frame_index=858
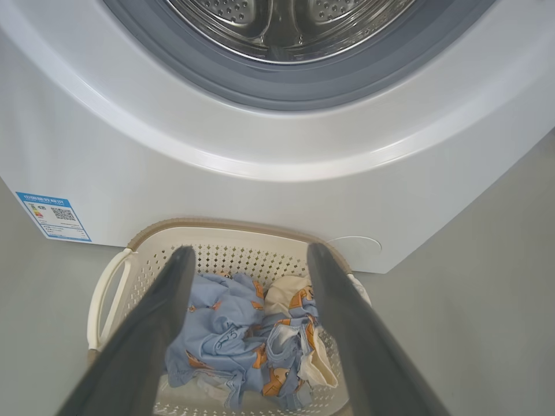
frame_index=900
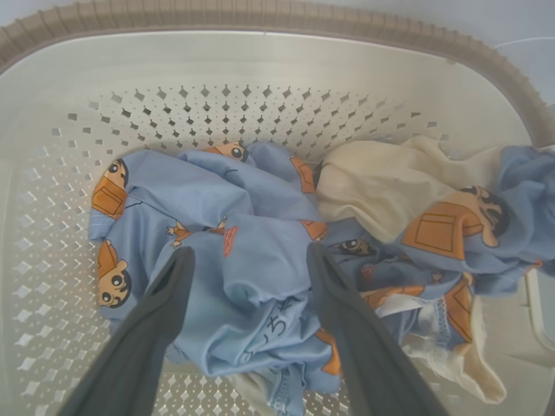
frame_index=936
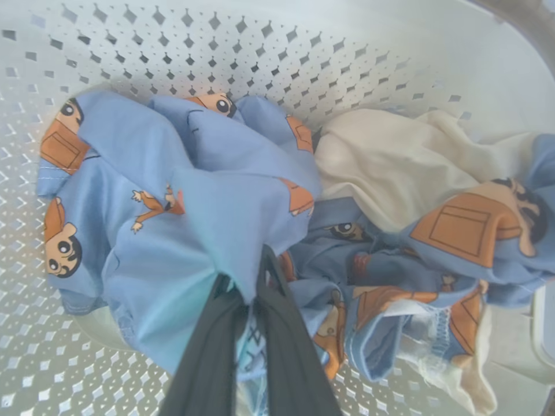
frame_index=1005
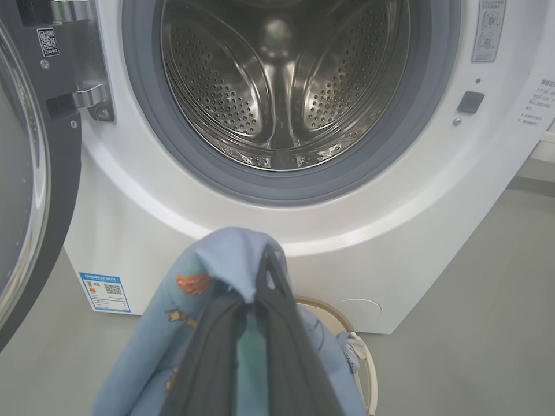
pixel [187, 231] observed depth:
387 mm
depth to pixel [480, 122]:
321 mm
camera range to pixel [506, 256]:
864 mm
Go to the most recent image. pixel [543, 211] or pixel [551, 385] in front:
pixel [551, 385]
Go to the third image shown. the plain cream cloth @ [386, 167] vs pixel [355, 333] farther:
the plain cream cloth @ [386, 167]
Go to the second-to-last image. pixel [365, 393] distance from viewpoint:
189 mm
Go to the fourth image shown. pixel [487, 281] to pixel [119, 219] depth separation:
407 mm
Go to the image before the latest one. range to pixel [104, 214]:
156 mm
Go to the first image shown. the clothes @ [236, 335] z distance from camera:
323 mm
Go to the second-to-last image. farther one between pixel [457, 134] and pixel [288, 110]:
pixel [288, 110]
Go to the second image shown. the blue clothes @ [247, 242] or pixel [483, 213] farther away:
the blue clothes @ [247, 242]
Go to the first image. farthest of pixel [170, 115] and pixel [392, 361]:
pixel [170, 115]
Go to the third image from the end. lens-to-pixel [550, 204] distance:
123 mm
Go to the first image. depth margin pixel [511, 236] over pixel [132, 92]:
477 mm
